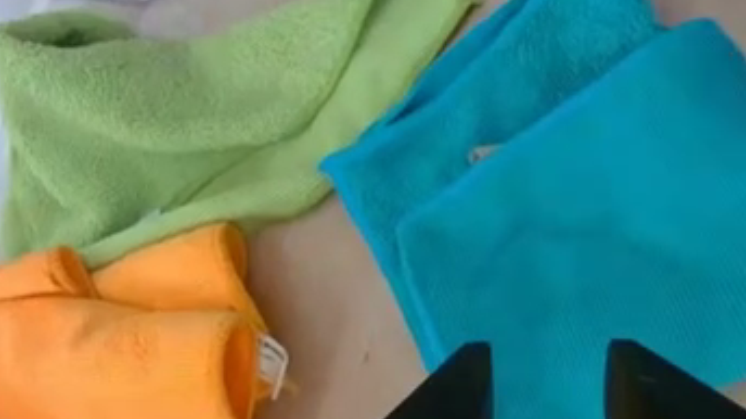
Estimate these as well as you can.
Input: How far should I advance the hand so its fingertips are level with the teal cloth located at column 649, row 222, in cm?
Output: 13.8cm
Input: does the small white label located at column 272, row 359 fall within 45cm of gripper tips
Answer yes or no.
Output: yes
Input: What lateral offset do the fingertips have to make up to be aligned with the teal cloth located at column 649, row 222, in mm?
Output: right: 49mm
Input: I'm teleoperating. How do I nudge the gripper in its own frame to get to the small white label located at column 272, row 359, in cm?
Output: left: 9.6cm / down: 8.2cm / forward: 16.0cm
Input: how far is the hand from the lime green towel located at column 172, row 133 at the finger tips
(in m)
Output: 0.268m
